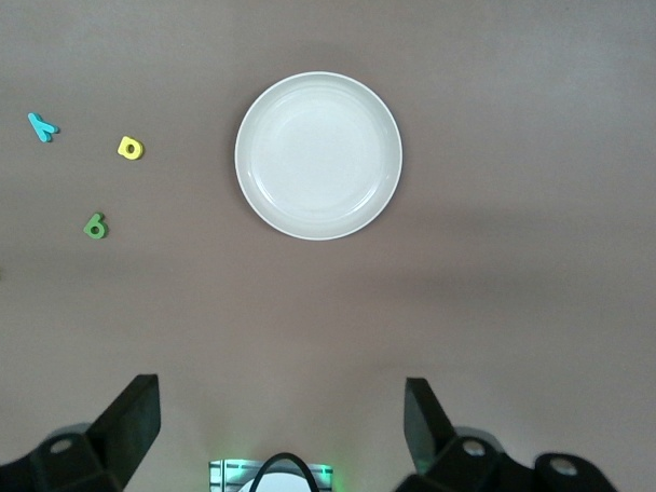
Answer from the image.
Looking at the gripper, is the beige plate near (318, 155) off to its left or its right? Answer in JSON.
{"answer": "right"}

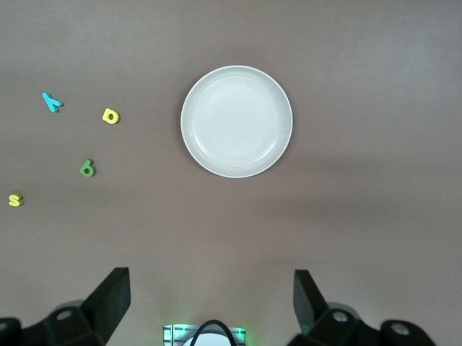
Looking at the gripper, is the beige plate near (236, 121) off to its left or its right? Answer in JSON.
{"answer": "right"}

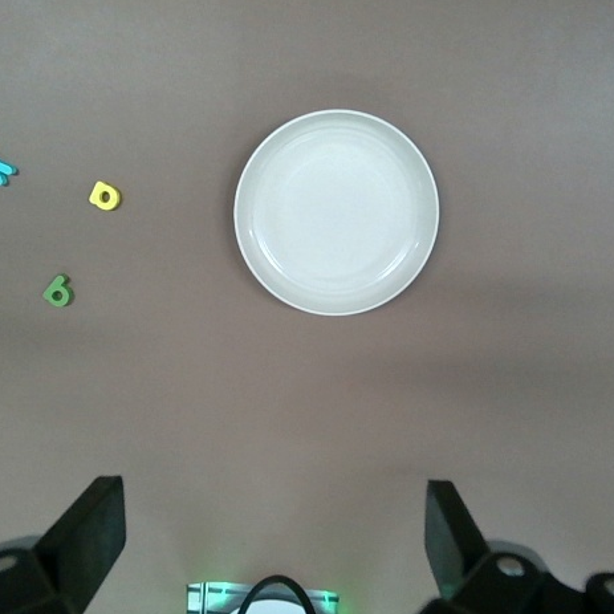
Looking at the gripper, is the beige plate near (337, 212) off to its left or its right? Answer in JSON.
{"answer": "right"}

